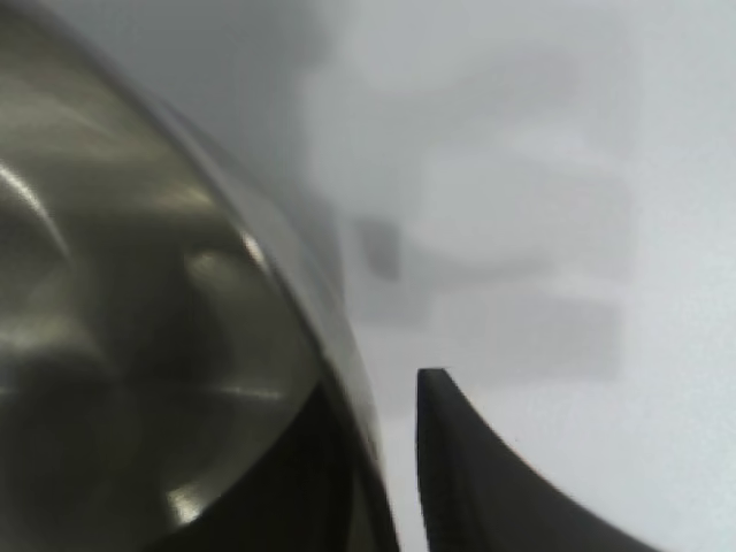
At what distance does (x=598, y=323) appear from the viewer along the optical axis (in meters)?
0.133

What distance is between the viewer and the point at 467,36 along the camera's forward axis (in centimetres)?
13.4

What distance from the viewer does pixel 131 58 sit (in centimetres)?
15.1

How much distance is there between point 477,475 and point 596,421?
0.068 metres

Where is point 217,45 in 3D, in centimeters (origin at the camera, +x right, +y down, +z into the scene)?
(-3.8, -5.4, 14.6)

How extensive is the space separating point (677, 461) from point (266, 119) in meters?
0.124

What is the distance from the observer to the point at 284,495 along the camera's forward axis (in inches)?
2.96

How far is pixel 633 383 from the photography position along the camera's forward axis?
0.437ft

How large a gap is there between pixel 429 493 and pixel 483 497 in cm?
3.0

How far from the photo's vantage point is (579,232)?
13.3 centimetres

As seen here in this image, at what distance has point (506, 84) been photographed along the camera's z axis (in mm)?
133

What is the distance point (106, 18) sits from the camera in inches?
5.98

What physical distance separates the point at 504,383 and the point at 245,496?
79 mm

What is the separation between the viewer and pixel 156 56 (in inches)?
5.90

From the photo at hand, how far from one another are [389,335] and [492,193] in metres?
0.042

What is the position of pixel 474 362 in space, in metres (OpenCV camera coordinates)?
(0.024, 0.024, 0.140)

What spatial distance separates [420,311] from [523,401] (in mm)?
32

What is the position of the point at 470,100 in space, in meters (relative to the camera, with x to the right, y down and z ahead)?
(0.023, -0.037, 0.135)
